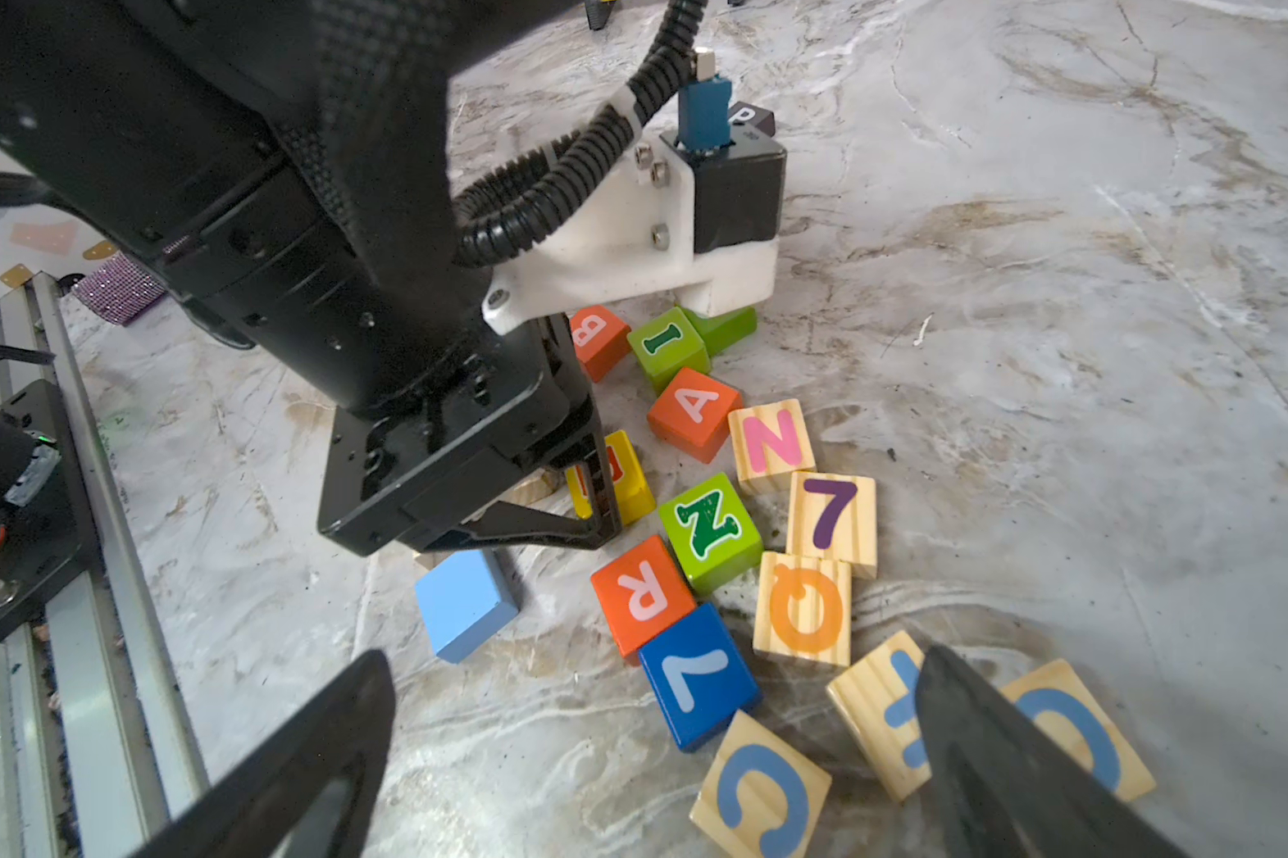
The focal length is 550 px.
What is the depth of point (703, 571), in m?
0.19
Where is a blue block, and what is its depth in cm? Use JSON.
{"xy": [703, 685], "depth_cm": 17.1}
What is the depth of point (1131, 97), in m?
0.30
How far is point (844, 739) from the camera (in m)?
0.17
